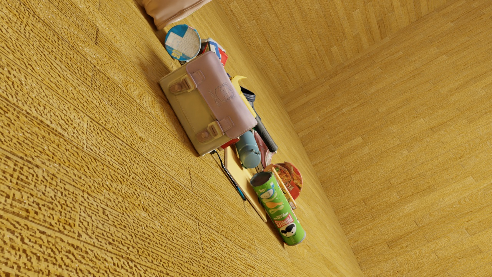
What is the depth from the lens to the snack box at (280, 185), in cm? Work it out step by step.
Edges: (270, 168), (296, 208)
Real span across the view ≈ 14.5 cm
Span in the image = √((296 − 270)² + (208 − 168)²) = 48 px
Focal length ≈ 350 px
Distance = focal length × real span ÷ span in the image = 350 × 14.5 ÷ 48 = 105.7 cm
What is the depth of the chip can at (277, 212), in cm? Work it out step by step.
Edges: (258, 172), (297, 244)
Real span across the view ≈ 23.5 cm
Span in the image = √((297 − 258)² + (244 − 172)²) = 82 px
Distance = focal length × real span ÷ span in the image = 350 × 23.5 ÷ 82 = 100.3 cm
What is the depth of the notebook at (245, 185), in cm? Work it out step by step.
Edges: (224, 151), (266, 216)
Real span across the view ≈ 21.9 cm
Span in the image = √((266 − 224)² + (216 − 151)²) = 77 px
Distance = focal length × real span ÷ span in the image = 350 × 21.9 ÷ 77 = 99.5 cm
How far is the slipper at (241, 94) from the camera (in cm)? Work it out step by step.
Edges: (235, 75), (257, 116)
Real span across the view ≈ 18.8 cm
Span in the image = √((257 − 235)² + (116 − 75)²) = 47 px
Distance = focal length × real span ÷ span in the image = 350 × 18.8 ÷ 47 = 140.0 cm
